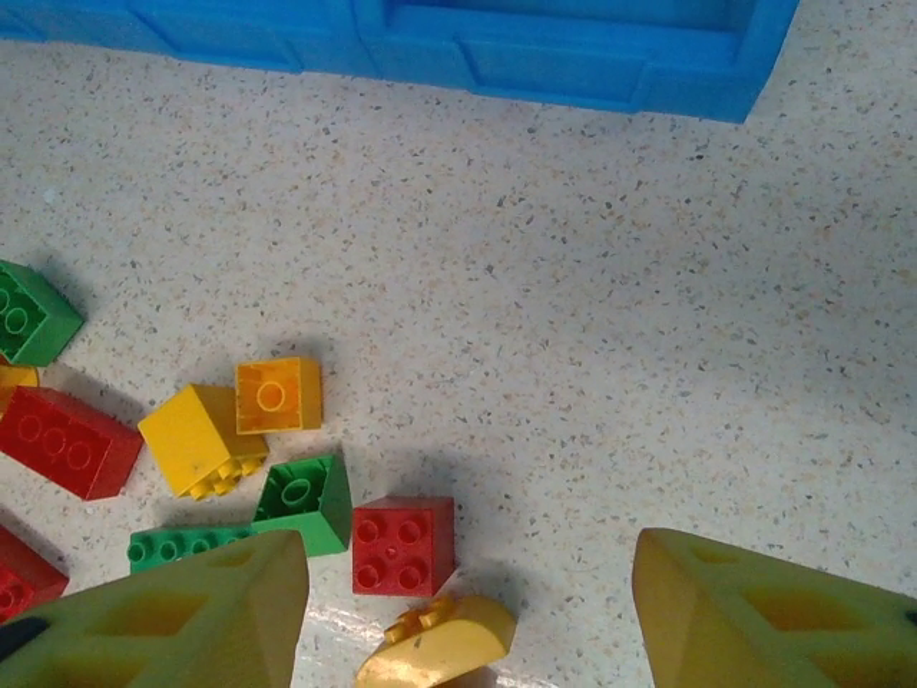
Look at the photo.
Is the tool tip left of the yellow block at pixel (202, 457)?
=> No.
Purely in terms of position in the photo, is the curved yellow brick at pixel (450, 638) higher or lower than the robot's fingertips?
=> Lower.
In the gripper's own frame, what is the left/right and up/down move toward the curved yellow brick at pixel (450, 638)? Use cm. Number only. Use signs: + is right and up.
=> (-0.5, -11.4)
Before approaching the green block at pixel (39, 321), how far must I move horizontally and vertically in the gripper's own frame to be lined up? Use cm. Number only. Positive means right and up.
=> (-21.4, -3.9)
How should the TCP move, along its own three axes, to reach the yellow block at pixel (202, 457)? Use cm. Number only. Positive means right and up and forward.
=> (-11.1, -7.3, 12.2)
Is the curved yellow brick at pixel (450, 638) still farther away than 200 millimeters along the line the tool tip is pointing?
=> No.
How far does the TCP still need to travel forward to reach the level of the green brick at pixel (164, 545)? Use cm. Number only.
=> 11.1
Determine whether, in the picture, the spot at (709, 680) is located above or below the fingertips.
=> Below.
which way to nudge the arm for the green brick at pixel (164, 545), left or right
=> left
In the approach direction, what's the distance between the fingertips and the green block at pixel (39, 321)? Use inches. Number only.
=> 7.4
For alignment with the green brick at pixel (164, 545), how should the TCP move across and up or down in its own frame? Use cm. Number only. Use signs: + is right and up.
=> (-13.1, -11.2)
